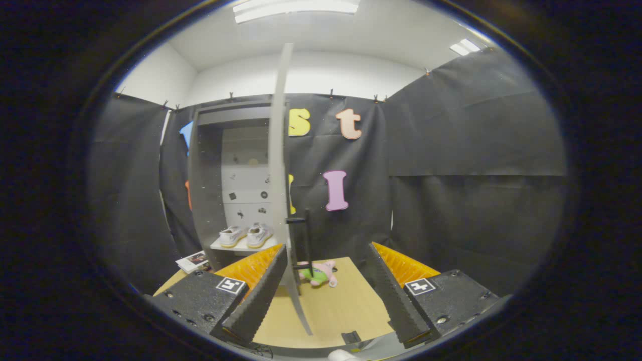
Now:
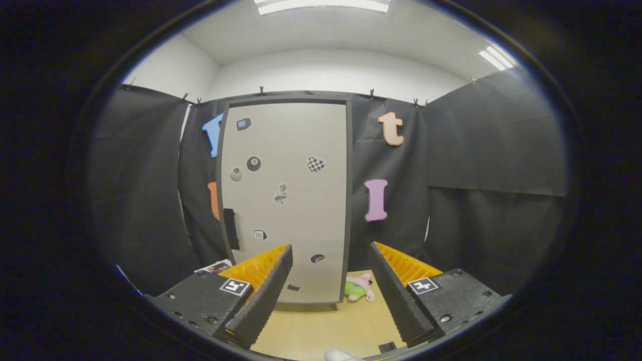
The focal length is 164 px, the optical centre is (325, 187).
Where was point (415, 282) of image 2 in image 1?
on the gripper
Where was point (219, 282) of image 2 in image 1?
on the gripper
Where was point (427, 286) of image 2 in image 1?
on the gripper
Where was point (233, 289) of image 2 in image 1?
on the gripper
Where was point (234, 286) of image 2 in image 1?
on the gripper
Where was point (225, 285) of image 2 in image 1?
on the gripper
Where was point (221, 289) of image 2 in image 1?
on the gripper
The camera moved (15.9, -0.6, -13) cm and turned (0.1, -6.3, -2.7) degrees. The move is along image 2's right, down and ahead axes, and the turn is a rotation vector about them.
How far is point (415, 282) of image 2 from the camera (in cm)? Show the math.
In image 1: it moves with the camera, so can't triangulate
Estimated depth ≈ 7.0 cm
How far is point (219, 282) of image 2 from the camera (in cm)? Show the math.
In image 1: it moves with the camera, so can't triangulate
Estimated depth ≈ 6.5 cm
